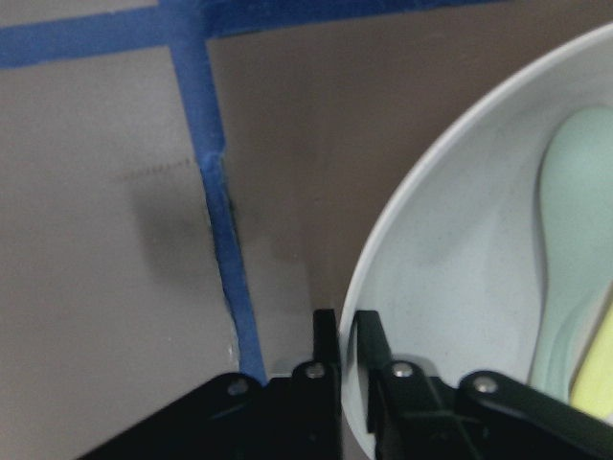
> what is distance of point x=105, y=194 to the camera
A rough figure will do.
approximately 14 centimeters
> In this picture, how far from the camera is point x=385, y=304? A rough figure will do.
approximately 17 centimeters
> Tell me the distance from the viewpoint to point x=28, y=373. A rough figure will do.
approximately 16 centimeters
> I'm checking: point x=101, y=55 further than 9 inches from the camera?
nope
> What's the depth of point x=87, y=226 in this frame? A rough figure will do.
approximately 14 centimeters
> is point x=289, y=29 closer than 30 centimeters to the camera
yep
